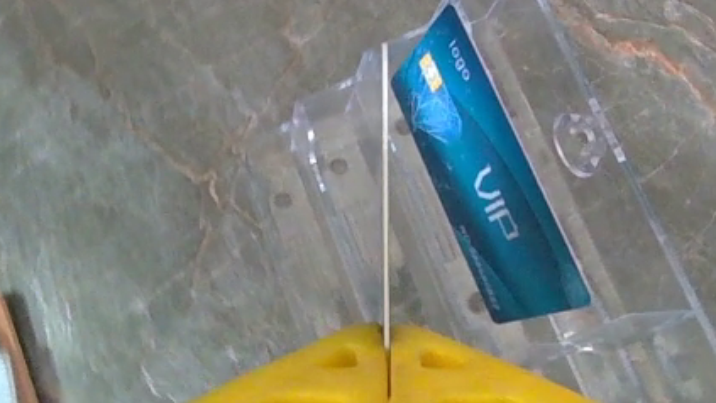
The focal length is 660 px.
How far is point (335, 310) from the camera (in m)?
0.248
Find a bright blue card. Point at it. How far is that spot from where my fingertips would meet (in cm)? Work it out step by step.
Where the fingertips would meet: pixel (397, 358), depth ≈ 9.3 cm
Bright blue card: pixel (490, 192), depth ≈ 18.6 cm
Ahead = object depth - fingertip depth = 18.6 - 9.3 = 9.3 cm
Right of the fingertips ≈ 2.6 cm
Down from the fingertips ≈ -1.2 cm
Distance = sqrt(ahead^2 + right^2 + down^2) = sqrt(9.3^2 + 2.6^2 + (-1.2)^2) = 9.7 cm
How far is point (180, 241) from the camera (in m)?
0.254
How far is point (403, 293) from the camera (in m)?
0.249
